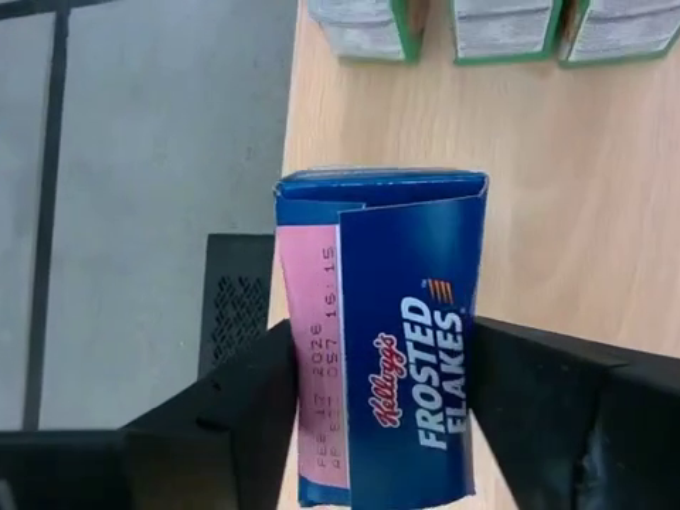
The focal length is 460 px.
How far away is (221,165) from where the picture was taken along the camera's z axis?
140.6 centimetres

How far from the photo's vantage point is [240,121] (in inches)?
55.18

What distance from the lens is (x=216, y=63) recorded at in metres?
1.452

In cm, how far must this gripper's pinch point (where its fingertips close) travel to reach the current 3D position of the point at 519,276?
11.6

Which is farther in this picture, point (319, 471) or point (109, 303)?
point (109, 303)

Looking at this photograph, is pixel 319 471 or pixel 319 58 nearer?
pixel 319 471

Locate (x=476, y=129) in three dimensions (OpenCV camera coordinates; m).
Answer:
(0.064, -0.058, 0.215)

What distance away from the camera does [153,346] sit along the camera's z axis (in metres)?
1.405

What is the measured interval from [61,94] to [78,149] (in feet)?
0.800

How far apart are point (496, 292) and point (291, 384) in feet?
0.452

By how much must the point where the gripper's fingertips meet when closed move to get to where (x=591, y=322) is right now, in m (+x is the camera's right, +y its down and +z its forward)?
(0.096, 0.008, 0.081)

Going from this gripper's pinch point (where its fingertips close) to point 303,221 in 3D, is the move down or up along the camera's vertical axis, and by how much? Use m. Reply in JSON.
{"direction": "up", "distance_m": 0.026}

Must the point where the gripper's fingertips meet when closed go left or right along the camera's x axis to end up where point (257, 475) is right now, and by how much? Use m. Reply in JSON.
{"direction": "left", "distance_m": 0.021}

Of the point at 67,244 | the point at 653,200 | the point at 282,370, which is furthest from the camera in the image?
the point at 67,244

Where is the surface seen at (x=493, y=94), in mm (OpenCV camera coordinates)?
(71, -75, 214)

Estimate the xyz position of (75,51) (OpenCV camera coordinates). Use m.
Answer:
(-0.968, -0.744, 1.655)

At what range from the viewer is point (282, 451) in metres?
0.085

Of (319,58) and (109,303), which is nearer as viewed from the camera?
(319,58)

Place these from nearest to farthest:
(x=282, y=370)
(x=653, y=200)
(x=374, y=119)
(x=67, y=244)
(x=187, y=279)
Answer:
(x=282, y=370), (x=653, y=200), (x=374, y=119), (x=187, y=279), (x=67, y=244)

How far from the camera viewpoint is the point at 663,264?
185mm

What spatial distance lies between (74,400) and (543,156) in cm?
167.8

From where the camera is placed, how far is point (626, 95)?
19.7 centimetres

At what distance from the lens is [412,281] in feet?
0.281

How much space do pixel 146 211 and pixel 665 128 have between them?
1.497 meters

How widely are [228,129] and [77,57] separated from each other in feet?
2.426

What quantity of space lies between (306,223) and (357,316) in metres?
0.020

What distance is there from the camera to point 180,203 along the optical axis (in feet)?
4.718
